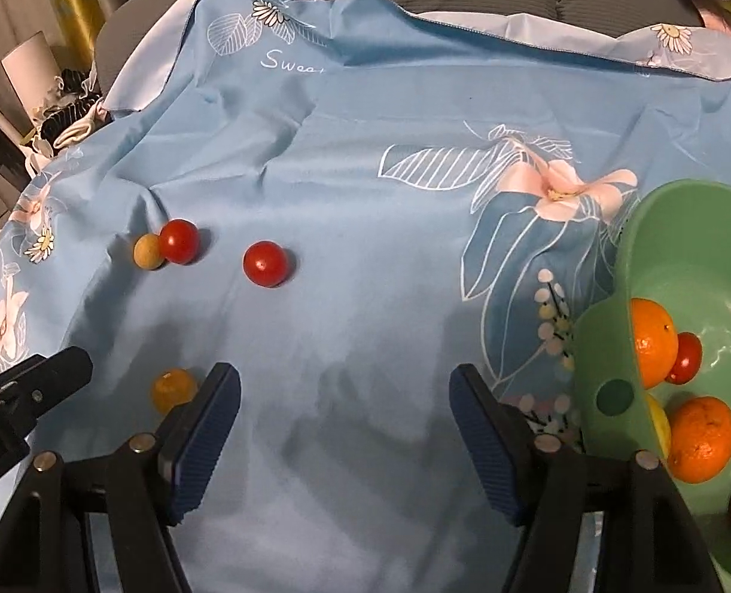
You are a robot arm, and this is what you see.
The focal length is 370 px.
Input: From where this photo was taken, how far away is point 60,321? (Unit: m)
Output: 0.219
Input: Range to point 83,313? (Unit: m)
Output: 0.188
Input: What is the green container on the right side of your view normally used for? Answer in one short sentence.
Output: It is normally used for holding things such as fruit.
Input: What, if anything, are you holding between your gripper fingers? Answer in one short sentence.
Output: I'm not holding anything; my gripper fingers are open and empty.
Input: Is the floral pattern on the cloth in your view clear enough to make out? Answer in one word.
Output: Yes
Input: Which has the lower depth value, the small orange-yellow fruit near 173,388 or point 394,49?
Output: small orange-yellow fruit near 173,388
